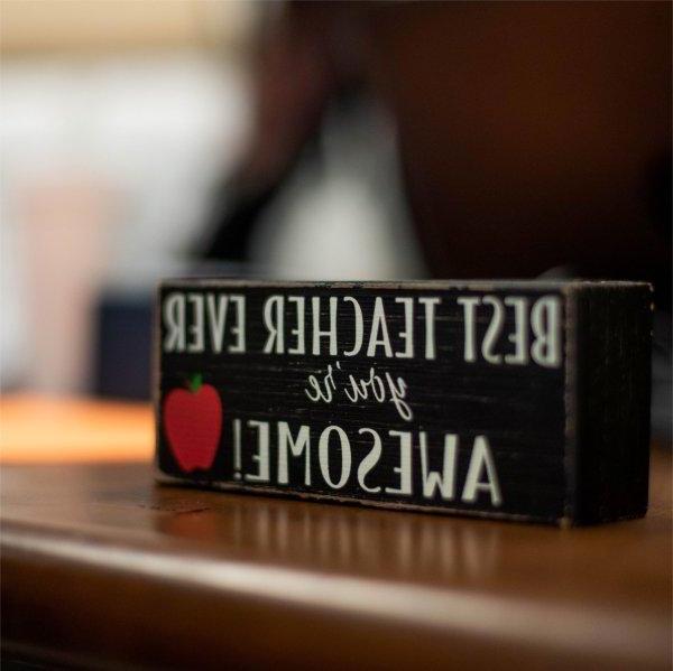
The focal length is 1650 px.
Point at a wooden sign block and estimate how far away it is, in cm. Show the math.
Position in the image: (412, 393)
Edge pixels: (156, 380), (647, 407)
Span in pixels = sqrt((647 - 156)^2 + (407 - 380)^2) = 492 px
Physical span: about 17.0 cm
Distance = focal length * physical span / span in pixels = 1650 * 17.0 / 492 = 57.0 cm
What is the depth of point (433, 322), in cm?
56.8
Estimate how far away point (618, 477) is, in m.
0.555
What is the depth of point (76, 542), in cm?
53.6
